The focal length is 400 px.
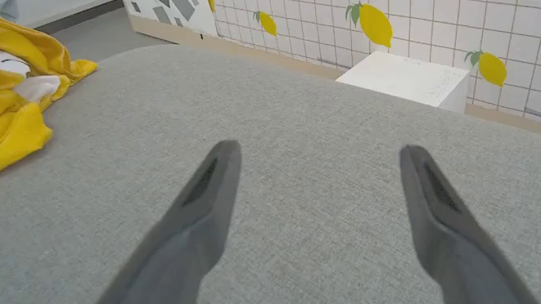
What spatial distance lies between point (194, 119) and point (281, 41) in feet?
2.630

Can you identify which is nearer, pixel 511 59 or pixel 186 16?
pixel 511 59

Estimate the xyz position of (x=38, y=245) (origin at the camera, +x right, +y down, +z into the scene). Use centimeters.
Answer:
(-13.3, 5.4, 24.8)

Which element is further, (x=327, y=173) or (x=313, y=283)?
(x=327, y=173)

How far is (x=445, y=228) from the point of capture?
8.0cm

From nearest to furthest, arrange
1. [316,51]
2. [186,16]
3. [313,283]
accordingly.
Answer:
[313,283]
[316,51]
[186,16]

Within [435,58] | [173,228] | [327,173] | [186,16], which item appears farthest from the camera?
[186,16]

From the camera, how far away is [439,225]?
0.265 feet

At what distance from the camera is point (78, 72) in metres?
0.452

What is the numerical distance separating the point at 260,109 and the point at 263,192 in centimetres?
10.4

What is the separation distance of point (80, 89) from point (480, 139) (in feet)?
1.249

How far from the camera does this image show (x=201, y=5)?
1.234 meters

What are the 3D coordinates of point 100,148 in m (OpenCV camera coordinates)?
(-0.129, -0.003, 0.320)

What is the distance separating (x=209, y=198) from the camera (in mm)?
88

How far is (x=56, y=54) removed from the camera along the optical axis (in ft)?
1.368

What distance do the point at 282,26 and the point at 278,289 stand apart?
3.097ft

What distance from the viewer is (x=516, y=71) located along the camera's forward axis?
2.287ft

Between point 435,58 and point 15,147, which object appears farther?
point 435,58

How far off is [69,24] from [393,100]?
6.322 ft

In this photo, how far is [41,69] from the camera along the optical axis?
40.8cm

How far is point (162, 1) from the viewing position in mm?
1370

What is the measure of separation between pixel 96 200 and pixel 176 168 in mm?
53

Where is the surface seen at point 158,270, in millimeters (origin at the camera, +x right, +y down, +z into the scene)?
(-19, 20, 73)
